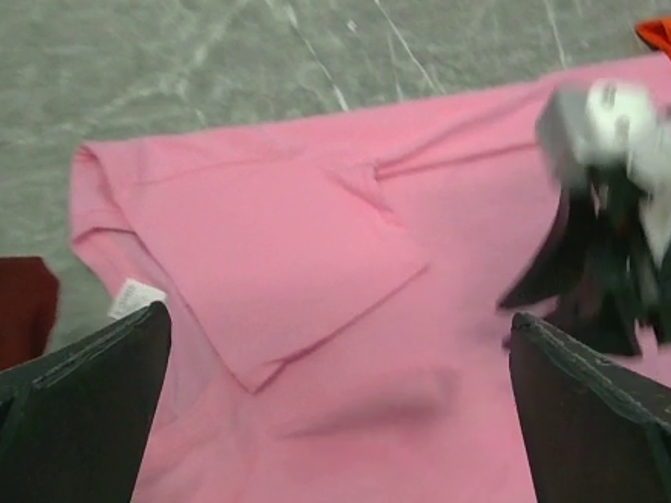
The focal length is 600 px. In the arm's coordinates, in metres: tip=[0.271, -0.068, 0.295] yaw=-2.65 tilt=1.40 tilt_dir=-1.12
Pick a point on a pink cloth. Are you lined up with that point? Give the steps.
Pink cloth: pixel (335, 256)
Going straight down, the gripper lands at: (253, 485)
Gap right in the image ≈ 0.047 m
Gap up in the image ≈ 0.175 m
Image right, in the arm's axes = (cos(yaw), sin(yaw)) = (cos(-2.65), sin(-2.65)) = (-0.882, -0.472)
Image up, in the arm's axes = (-sin(yaw), cos(yaw)) = (0.472, -0.882)
Move = gap right * image right + gap up * image up = 0.047 * (-0.882, -0.472) + 0.175 * (0.472, -0.882) = (0.041, -0.177) m
New position = tip + move = (0.271, -0.068) + (0.041, -0.177) = (0.312, -0.245) m
Length of the move = sqrt(0.041^2 + (-0.177)^2) = 0.182 m
Lined up (within 0.02 m)? 0.182 >= 0.02, so no
